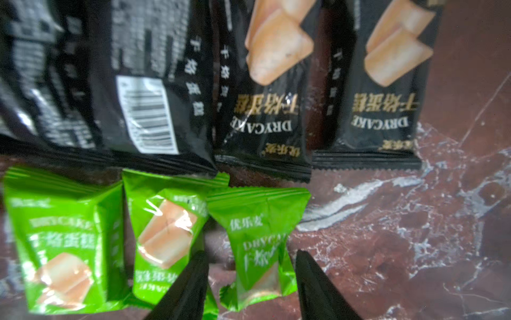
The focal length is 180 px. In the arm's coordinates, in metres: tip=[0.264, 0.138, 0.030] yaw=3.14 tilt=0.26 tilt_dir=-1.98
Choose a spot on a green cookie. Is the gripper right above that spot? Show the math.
Green cookie: at (257, 221)
Spot straight below the gripper: (252, 260)
Error right in the picture ~ 0.002 m
Error up in the picture ~ 0.025 m
Picture right, in the arm's axes = (cos(yaw), sin(yaw)) = (cos(3.14), sin(3.14)) = (-1.000, 0.002)
Picture up, in the arm's axes = (-sin(yaw), cos(yaw)) = (-0.002, -1.000)
Move = error right * picture right + error up * picture up = 0.002 * (-1.000, 0.002) + 0.025 * (-0.002, -1.000) = (-0.002, -0.025) m
Target = tip + move = (0.264, 0.138) + (-0.002, -0.025) = (0.262, 0.113) m
Length of the move = sqrt((-0.002)**2 + (-0.025)**2) = 0.025 m
Lined up (within 0.02 m)? 0.025 >= 0.02, so no
